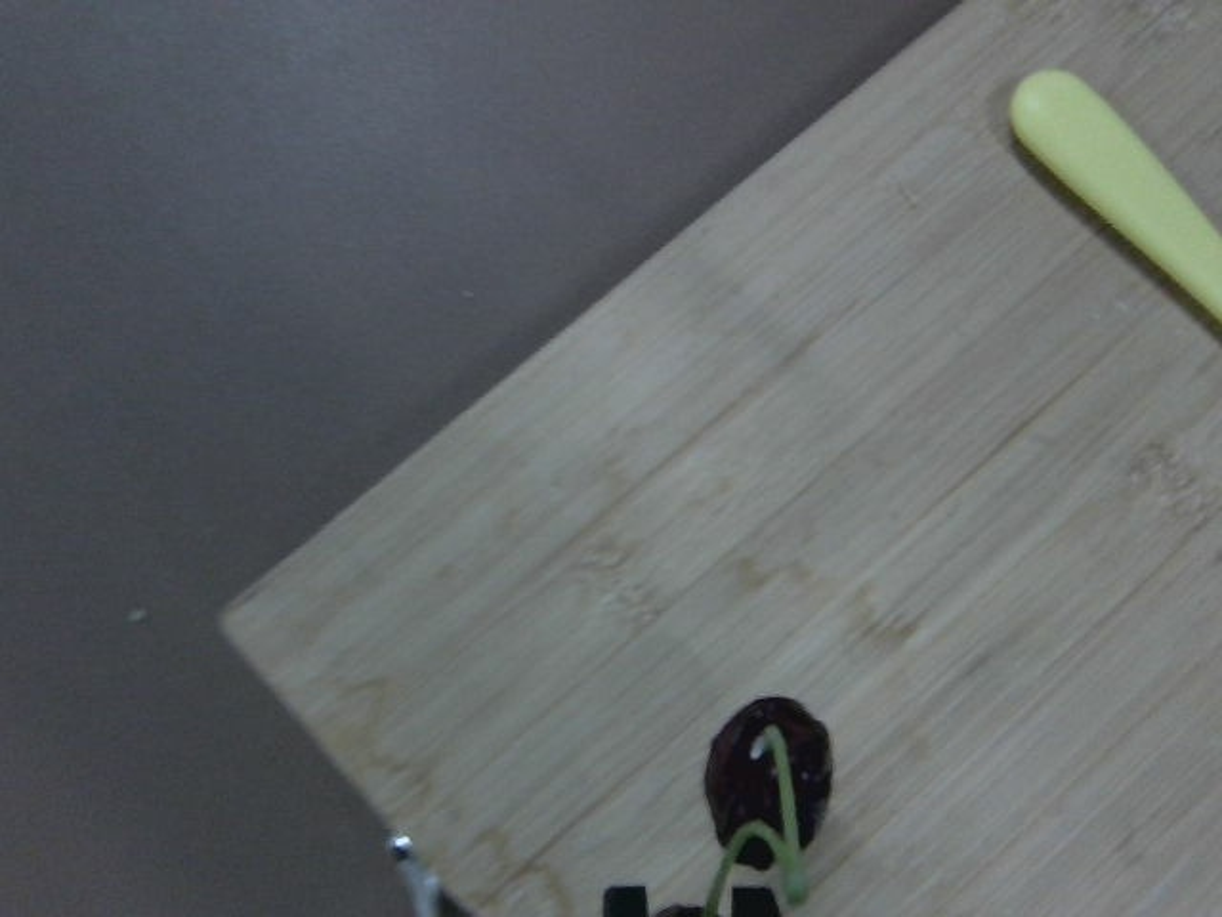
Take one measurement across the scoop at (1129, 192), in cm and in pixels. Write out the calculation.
Actual span ≈ 1.9 cm
Opposite edges: (1104, 218), (1159, 163)
Span in pixels = √((1159 − 1104)² + (218 − 163)²) = 78 px
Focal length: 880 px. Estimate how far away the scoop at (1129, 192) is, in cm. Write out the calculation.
Depth = focal length × actual span ÷ span in pixels = 880 × 1.9 ÷ 78 = 21.4 cm
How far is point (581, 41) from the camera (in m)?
0.23
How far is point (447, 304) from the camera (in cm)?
21.8
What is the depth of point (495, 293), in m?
0.22
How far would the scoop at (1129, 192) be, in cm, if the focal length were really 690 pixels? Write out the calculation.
Depth = focal length × actual span ÷ span in pixels = 690 × 1.9 ÷ 78 = 16.8 cm
